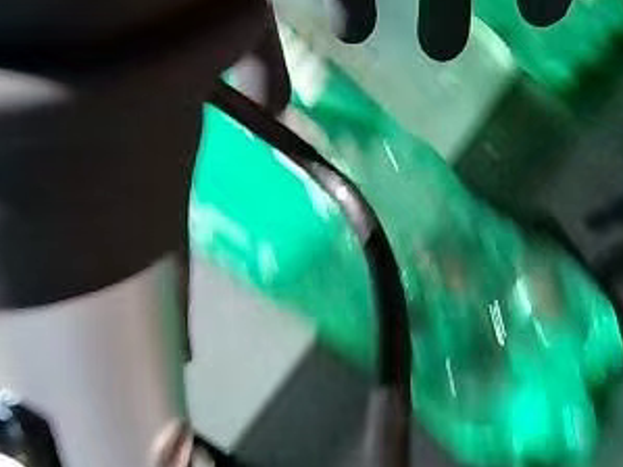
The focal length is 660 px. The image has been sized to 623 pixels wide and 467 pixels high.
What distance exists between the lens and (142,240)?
64 millimetres

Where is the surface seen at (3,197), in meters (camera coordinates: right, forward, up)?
(-0.025, 0.056, 0.003)

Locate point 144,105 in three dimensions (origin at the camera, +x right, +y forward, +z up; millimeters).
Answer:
(-14, 55, 11)

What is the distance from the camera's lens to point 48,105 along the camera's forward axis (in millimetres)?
51

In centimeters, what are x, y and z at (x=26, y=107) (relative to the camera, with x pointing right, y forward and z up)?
(-2.1, 5.0, 1.0)

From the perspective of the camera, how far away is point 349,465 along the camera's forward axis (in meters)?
0.274

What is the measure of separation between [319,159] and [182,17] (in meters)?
0.068

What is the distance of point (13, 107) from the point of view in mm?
50

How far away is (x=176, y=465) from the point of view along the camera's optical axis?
83mm

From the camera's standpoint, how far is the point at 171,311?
0.240 feet

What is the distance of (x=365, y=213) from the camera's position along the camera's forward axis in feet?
0.368

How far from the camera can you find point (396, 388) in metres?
0.093

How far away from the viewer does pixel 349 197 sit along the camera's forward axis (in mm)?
126

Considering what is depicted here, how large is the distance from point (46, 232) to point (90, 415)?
0.077 feet

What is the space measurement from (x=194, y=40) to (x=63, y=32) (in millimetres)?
11
